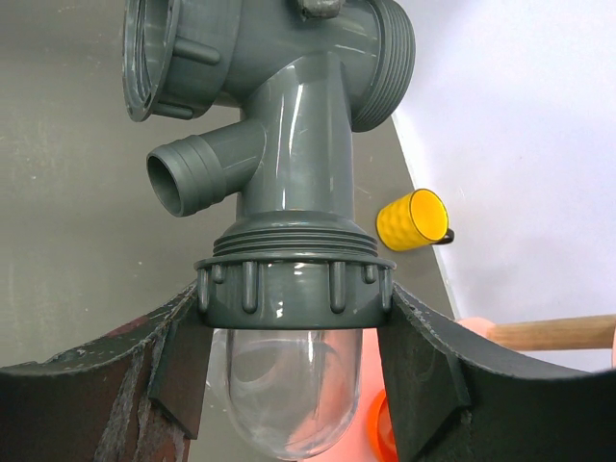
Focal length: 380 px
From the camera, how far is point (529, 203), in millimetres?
597mm
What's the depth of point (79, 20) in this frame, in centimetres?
47.8cm
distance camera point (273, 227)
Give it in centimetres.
11.1cm
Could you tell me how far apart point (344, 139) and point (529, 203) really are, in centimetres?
58.0cm
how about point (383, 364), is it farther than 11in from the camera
no
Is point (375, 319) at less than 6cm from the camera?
no
